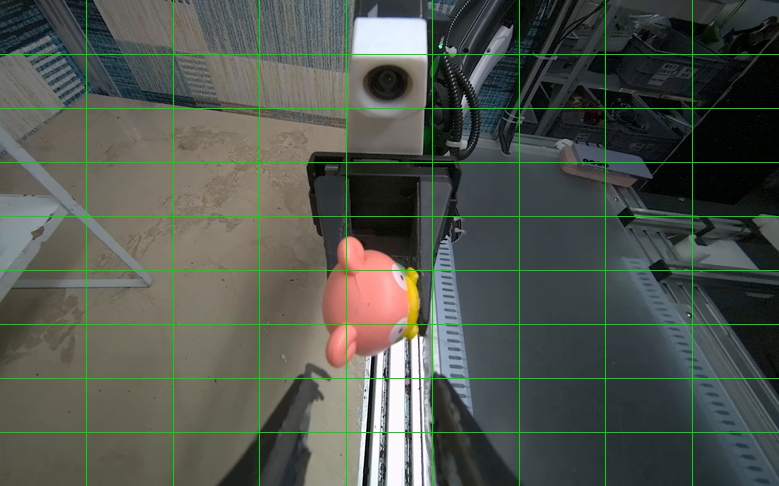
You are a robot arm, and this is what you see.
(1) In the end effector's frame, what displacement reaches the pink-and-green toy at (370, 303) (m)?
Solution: left by 0.000 m, then up by 0.020 m, then forward by 0.020 m
